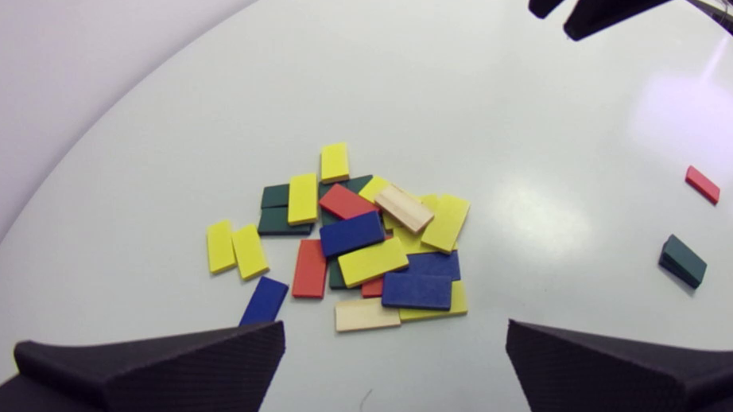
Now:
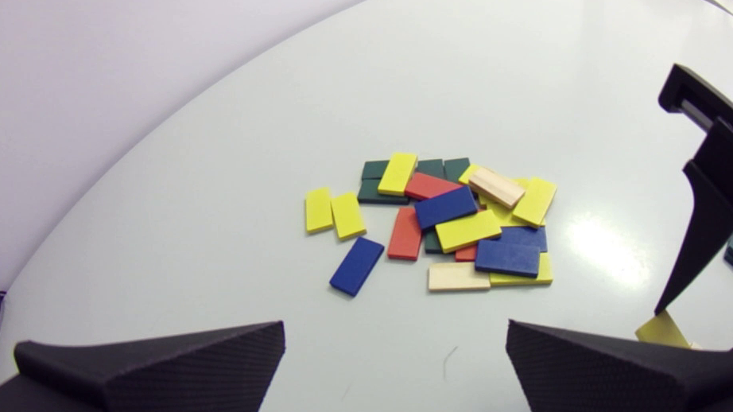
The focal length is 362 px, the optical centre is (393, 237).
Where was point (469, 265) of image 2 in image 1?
[376, 301]
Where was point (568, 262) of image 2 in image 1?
[484, 287]
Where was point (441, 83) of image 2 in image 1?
[345, 85]
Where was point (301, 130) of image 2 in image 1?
[201, 151]
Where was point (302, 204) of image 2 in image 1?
[204, 241]
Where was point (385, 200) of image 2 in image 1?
[286, 232]
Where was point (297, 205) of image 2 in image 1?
[200, 242]
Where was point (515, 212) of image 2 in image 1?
[423, 238]
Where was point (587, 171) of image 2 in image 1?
[504, 179]
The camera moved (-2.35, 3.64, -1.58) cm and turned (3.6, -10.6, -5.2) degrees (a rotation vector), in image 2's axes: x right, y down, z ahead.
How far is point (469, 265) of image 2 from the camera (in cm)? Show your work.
Match in image 1: (376, 301)
Lens distortion: small
With the camera's turn undone = (376, 301) rotated by (-3.6, 10.6, 5.2) degrees = (437, 327)
Parallax in y = 327 - 265 = 62 px
Pixels from centre = 327 - 237 = 90 px
Depth = (focal length × move down - pixels from centre × move ahead) / parallax = (362 × 3.64 - 90 × (-1.58)) / 62 = (1317.68 - (-142.2)) / 62 = 1459.88 / 62 = 23.5 cm
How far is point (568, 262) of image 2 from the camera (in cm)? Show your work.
Match in image 1: (484, 287)
Lens distortion: too large to triangulate
Depth ≈ 22.6 cm
